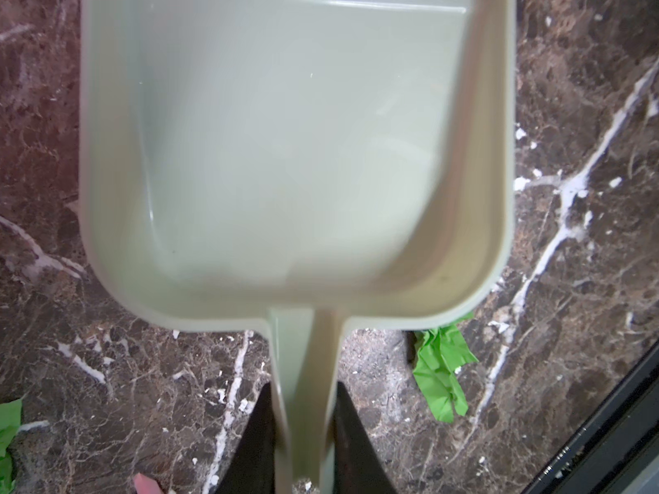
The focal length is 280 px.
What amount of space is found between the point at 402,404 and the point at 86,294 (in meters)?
0.226

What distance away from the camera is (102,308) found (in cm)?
17.2

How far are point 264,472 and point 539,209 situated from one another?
0.200 metres

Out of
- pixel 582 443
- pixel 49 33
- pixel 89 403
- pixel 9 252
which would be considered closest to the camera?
pixel 49 33

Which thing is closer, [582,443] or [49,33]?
[49,33]

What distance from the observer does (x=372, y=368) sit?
0.197 meters

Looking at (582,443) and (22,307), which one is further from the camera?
(582,443)

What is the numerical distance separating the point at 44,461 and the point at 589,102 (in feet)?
1.403

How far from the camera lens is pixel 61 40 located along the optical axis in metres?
0.140

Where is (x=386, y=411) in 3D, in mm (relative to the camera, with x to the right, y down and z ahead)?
(39, 109, 204)

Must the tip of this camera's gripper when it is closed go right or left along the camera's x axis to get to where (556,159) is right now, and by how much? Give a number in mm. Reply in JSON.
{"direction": "right", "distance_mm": 145}

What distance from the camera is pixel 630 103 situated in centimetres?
17.6

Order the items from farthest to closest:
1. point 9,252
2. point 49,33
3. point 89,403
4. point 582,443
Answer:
point 582,443 > point 89,403 > point 9,252 > point 49,33

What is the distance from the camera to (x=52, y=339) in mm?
173

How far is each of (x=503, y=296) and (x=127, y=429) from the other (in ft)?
0.905

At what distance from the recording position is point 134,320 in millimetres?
176

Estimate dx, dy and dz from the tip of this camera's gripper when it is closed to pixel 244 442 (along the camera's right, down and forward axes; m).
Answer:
(-0.011, -0.003, -0.026)

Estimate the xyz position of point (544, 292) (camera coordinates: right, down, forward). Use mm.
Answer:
(138, 27, 196)

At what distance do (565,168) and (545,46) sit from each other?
0.066 meters

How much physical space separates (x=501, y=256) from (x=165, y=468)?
0.841 feet

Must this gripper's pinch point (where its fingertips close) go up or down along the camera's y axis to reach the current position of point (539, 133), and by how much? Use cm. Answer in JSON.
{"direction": "up", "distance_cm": 11.1}

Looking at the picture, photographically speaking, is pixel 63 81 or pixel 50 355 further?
pixel 50 355

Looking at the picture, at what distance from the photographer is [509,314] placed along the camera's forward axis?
197mm

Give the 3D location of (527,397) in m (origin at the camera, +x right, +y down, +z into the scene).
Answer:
(0.137, 0.098, 0.211)

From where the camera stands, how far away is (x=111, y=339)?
6.96 inches

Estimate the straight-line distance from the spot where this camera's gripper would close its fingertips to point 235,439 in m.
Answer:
0.145

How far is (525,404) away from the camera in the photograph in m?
0.212
